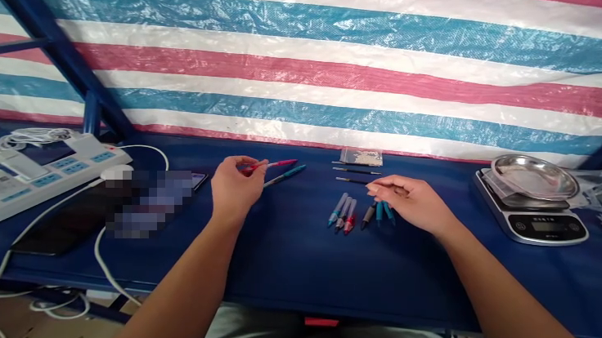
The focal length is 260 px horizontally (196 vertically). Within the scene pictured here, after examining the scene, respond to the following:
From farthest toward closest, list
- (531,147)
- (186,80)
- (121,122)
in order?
(121,122) → (186,80) → (531,147)

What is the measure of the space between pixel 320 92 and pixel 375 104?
130 mm

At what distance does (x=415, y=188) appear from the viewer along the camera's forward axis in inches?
15.13

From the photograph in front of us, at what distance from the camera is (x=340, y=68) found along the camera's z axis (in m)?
0.489

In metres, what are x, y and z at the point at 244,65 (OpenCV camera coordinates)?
(-0.123, -0.295, 0.547)

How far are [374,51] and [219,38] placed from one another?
312 millimetres

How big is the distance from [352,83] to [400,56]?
0.409 feet

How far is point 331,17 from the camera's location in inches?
16.05

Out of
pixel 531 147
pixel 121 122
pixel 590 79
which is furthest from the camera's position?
pixel 121 122

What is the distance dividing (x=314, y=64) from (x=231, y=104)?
25.1 cm

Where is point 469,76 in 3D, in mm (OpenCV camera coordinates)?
(306, -220, 389)

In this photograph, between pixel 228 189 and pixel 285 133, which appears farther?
pixel 285 133

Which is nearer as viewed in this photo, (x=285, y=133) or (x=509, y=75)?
(x=509, y=75)

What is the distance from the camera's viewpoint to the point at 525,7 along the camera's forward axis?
0.912 ft

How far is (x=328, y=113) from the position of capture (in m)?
0.586

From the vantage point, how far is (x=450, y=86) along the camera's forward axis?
42.6 centimetres

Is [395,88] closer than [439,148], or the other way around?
[395,88]

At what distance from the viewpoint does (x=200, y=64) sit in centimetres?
56.1

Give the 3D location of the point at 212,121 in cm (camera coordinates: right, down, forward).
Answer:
(-22.1, -16.3, 69.7)

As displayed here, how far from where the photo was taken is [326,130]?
61.7 centimetres

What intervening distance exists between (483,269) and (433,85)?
0.406 m

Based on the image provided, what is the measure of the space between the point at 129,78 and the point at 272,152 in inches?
14.76

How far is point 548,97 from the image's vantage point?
387mm
